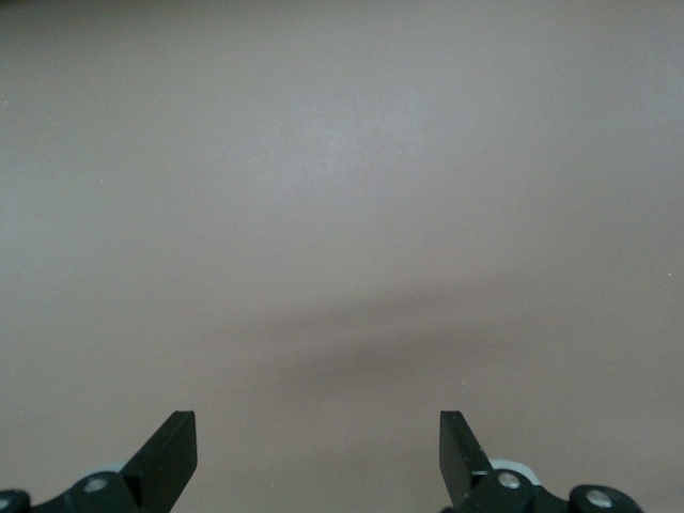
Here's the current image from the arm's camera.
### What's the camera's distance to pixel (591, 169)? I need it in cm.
58.0 centimeters

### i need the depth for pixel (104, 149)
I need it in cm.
59.4 centimeters

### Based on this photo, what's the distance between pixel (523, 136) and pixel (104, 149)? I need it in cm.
59.8 centimeters

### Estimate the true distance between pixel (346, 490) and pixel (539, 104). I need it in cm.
64.5 centimeters

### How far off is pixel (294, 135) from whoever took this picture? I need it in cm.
58.5 centimeters

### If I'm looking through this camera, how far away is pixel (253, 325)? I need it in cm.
62.3 centimeters

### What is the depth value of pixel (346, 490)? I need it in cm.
65.4 centimeters

